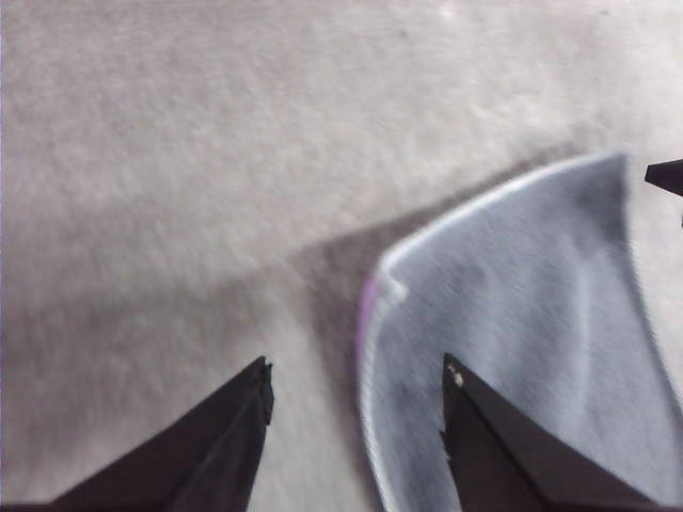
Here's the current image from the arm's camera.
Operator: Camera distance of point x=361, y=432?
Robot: 17.7 cm.
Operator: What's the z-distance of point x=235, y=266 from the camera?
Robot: 16.0 cm.
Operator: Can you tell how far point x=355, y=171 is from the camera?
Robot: 19.7 cm.
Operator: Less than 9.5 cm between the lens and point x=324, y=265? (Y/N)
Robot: N.
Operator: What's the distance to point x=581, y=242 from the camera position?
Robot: 27.5 cm.
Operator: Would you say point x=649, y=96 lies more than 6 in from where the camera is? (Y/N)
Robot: Y.
